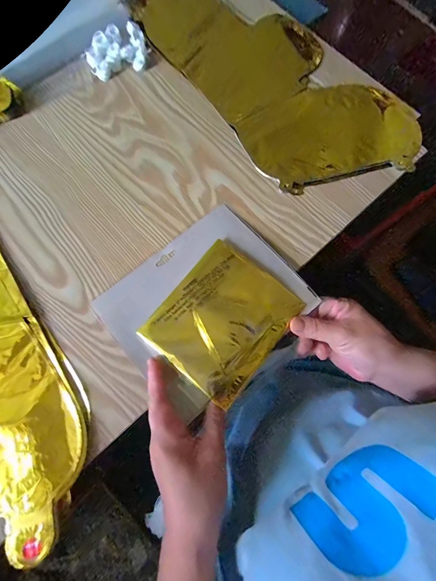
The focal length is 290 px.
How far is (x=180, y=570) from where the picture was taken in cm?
22.6

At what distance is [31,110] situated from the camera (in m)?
0.382

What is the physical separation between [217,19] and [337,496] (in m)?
0.586

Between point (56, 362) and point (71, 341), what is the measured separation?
0.025m

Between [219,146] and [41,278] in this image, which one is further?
[219,146]

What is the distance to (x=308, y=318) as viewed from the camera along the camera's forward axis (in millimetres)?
302

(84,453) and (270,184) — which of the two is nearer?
(84,453)

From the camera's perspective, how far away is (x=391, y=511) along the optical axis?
0.161m

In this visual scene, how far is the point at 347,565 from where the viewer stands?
151mm

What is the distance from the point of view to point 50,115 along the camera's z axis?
1.257 feet

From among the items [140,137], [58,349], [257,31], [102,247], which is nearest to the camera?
[58,349]

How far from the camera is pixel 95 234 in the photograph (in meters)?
0.339

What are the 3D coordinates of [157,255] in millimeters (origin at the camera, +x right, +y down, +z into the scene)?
(-70, -41, 333)

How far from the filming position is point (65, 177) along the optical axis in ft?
1.175

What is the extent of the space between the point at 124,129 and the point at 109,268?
0.634ft

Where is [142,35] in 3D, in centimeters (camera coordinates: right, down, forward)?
(-10.8, -36.6, 41.1)

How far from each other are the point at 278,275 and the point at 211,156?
184mm

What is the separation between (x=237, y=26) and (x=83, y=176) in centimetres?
31.9

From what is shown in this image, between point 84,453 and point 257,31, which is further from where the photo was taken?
point 257,31

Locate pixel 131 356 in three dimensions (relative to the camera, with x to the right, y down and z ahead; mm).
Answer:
(-89, 68, 296)

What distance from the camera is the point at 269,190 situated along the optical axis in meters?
0.360

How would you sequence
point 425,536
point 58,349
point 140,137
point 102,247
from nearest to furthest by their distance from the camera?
point 425,536 < point 58,349 < point 102,247 < point 140,137

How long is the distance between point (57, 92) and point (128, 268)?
27.9 cm
